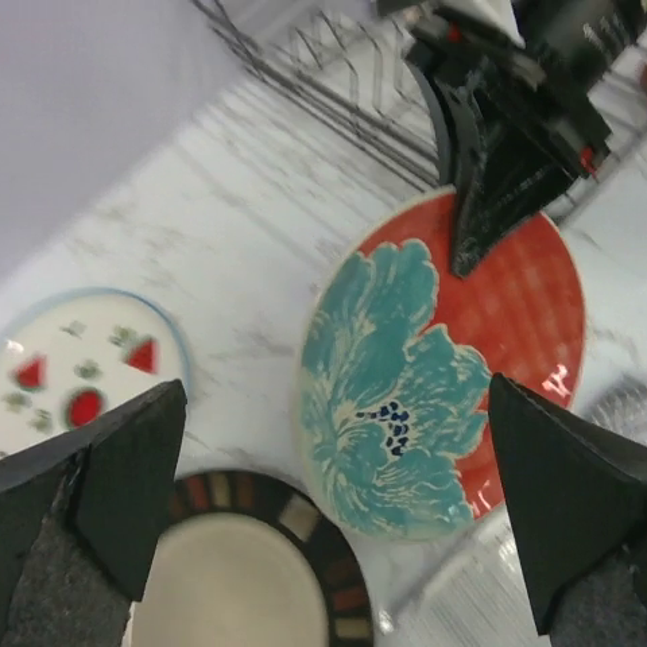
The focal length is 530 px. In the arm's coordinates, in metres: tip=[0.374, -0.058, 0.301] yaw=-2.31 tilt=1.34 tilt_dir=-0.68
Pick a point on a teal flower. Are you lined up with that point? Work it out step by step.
Teal flower: at (391, 391)
Going straight down, the gripper lands at: (411, 493)
Gap right in the picture ≈ -0.003 m
Gap up in the picture ≈ 0.051 m
Picture right, in the arm's axes = (cos(yaw), sin(yaw)) = (cos(-2.31), sin(-2.31)) = (-0.674, -0.739)
Picture up, in the arm's axes = (-sin(yaw), cos(yaw)) = (0.739, -0.674)
Move = gap right × picture right + gap up × picture up = -0.003 × (-0.674, -0.739) + 0.051 × (0.739, -0.674) = (0.040, -0.032) m
Target = tip + move = (0.374, -0.058) + (0.040, -0.032) = (0.414, -0.090) m
Distance to move = √(0.040² + (-0.032)²) = 0.051 m
Lined up (within 0.02 m)? 0.051 ≥ 0.02, so no
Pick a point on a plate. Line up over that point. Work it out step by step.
Plate: at (88, 349)
Going straight down, the gripper lands at: (411, 493)
Gap right in the picture ≈ -0.289 m
Gap up in the picture ≈ 0.140 m
Picture right, in the arm's axes = (cos(yaw), sin(yaw)) = (cos(-2.31), sin(-2.31)) = (-0.674, -0.739)
Picture up, in the arm's axes = (-sin(yaw), cos(yaw)) = (0.739, -0.674)
Move = gap right × picture right + gap up × picture up = -0.289 × (-0.674, -0.739) + 0.140 × (0.739, -0.674) = (0.298, 0.119) m
Target = tip + move = (0.374, -0.058) + (0.298, 0.119) = (0.672, 0.061) m
Distance to move = √(0.298² + 0.119²) = 0.321 m
Lined up to begin with (within 0.02 m)? 0.321 ≥ 0.02, so no
